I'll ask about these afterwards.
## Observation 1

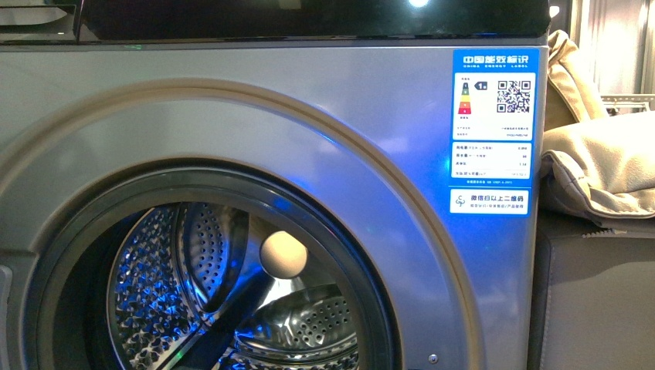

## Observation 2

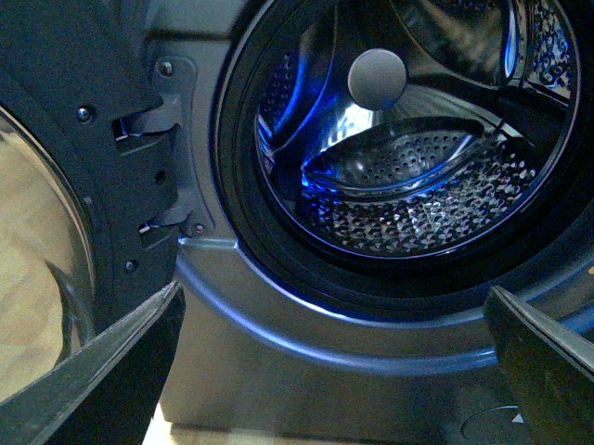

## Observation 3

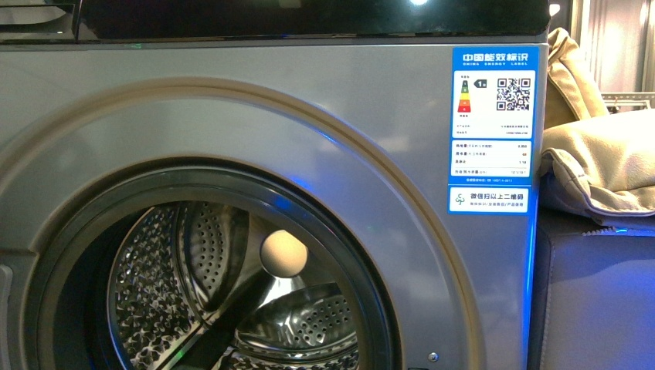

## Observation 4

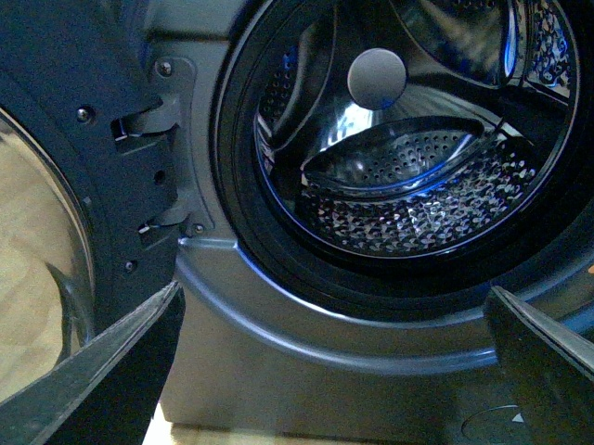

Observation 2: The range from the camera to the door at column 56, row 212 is 22 cm.
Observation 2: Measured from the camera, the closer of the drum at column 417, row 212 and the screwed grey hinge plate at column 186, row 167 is the screwed grey hinge plate.
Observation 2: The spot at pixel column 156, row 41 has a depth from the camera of 28 cm.
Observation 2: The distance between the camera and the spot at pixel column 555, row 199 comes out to 40 cm.
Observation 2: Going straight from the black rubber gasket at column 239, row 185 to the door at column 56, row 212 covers 16 cm.
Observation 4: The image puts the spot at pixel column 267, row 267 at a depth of 40 cm.
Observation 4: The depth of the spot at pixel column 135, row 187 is 28 cm.
